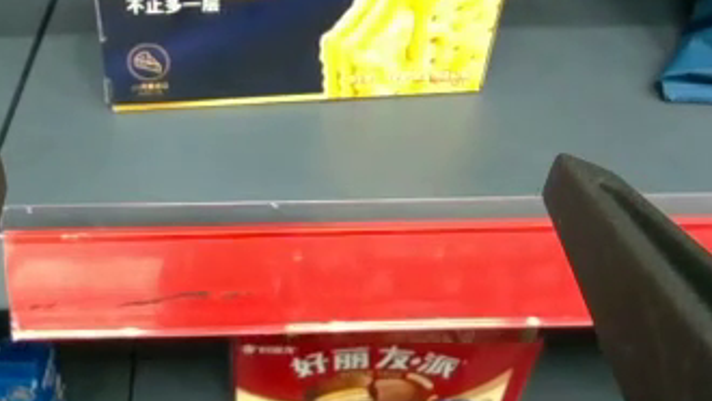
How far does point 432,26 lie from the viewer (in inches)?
11.35

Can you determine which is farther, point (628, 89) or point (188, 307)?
point (628, 89)

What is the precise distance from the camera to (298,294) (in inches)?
9.82

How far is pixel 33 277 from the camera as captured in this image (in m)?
0.231

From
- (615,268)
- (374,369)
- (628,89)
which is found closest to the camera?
(615,268)

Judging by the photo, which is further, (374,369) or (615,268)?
(374,369)

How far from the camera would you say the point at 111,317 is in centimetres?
24.1

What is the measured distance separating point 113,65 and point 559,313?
19.1cm

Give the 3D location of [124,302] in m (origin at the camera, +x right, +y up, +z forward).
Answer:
(-0.082, -0.037, 0.240)

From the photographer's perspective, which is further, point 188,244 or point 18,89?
point 18,89

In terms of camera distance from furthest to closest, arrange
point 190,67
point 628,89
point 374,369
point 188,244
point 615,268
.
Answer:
point 374,369 → point 628,89 → point 190,67 → point 188,244 → point 615,268

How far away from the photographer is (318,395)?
617mm

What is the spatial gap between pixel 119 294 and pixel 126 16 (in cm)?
10.4

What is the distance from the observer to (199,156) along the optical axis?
262 millimetres

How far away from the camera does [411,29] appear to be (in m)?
0.287

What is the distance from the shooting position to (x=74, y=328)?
24.0 cm

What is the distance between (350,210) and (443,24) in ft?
0.295

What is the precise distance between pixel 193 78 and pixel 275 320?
0.102 m

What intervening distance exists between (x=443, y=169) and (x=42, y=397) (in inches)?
15.62

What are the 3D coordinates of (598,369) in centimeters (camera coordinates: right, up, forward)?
(22.5, -16.2, 72.2)

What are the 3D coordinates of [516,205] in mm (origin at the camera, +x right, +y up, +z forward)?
(55, -2, 262)

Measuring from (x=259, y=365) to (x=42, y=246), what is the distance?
38.3 cm

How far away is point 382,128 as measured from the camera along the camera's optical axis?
0.287 metres
